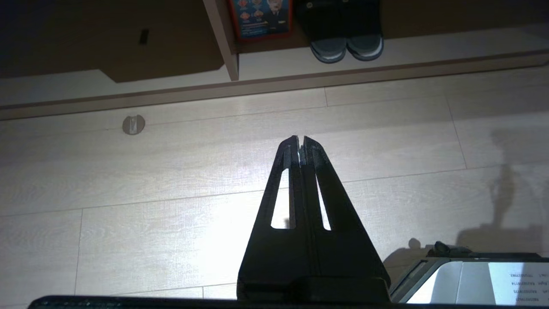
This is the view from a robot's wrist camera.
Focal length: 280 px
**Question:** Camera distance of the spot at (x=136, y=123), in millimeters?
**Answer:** 711 millimeters

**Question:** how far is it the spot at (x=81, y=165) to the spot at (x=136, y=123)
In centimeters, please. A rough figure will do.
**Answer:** 17 centimeters

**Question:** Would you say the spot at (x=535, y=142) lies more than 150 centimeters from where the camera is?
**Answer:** No

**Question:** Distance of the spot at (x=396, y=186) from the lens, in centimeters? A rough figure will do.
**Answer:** 65 centimeters

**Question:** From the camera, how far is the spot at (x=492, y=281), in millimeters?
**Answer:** 370 millimeters

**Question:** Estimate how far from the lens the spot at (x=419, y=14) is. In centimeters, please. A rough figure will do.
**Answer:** 68 centimeters

